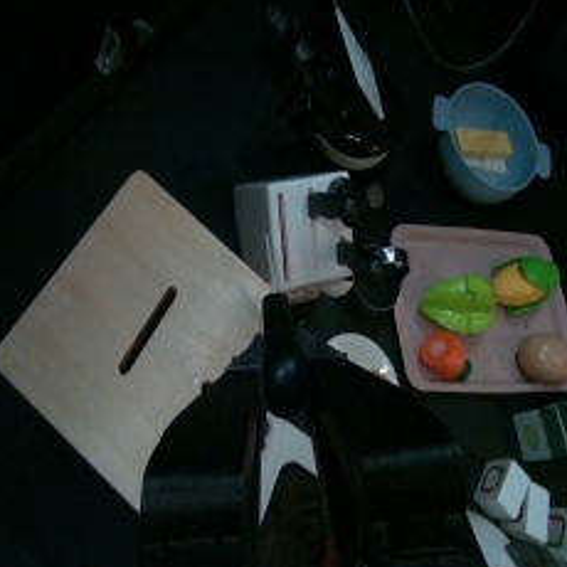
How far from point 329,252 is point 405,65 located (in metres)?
0.32

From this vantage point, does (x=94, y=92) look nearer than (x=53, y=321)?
No

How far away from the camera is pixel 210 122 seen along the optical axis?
1.473 feet

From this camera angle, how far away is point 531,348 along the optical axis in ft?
1.32

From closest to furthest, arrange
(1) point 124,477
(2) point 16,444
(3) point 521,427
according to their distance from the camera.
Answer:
(1) point 124,477
(2) point 16,444
(3) point 521,427

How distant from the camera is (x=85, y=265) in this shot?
267 mm

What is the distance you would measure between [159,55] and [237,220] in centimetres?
20.0

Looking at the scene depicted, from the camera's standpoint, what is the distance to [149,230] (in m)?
0.28

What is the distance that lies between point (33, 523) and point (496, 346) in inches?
18.48

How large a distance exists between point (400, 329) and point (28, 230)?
38.9 cm

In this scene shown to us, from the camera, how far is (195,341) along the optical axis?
0.27m

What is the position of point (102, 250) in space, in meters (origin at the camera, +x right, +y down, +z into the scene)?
(-0.129, -0.018, 0.271)

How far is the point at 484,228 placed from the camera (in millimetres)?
471

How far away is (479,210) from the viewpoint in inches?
18.76

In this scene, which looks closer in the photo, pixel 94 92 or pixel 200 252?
pixel 200 252

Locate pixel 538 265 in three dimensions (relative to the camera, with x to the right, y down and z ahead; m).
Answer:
(0.271, -0.015, 0.415)

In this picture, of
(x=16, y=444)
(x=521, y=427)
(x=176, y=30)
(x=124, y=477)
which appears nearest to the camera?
(x=124, y=477)

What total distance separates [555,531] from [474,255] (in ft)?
0.72

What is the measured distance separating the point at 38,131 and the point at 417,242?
0.43 m

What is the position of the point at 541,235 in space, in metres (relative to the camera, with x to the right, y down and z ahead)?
(0.317, -0.044, 0.481)

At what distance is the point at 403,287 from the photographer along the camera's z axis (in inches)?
16.87

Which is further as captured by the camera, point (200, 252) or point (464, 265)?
point (464, 265)

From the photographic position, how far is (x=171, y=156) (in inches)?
16.87
